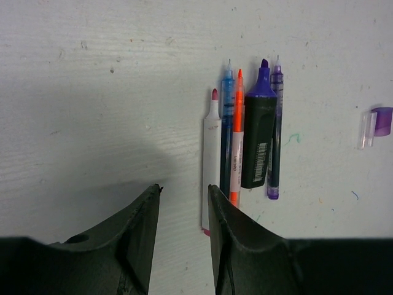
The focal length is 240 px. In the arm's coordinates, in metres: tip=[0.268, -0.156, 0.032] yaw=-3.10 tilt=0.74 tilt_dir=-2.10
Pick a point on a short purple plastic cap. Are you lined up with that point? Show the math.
Short purple plastic cap: pixel (382, 120)
Going straight down, the gripper lands at: (173, 177)
Gap right in the picture ~ 0.249 m
Gap up in the picture ~ 0.030 m
Picture right, in the arm's axes = (cos(yaw), sin(yaw)) = (cos(-3.10), sin(-3.10)) = (-0.999, -0.042)
Picture up, in the arm's axes = (-sin(yaw), cos(yaw)) = (0.042, -0.999)
Move = gap right * picture right + gap up * picture up = 0.249 * (-0.999, -0.042) + 0.030 * (0.042, -0.999) = (-0.247, -0.040) m
Goal = tip + move = (0.268, -0.156) + (-0.247, -0.040) = (0.021, -0.196) m
Length of the move = sqrt((-0.247)**2 + (-0.040)**2) = 0.250 m
Lined up (within 0.02 m)? 0.250 >= 0.02, so no
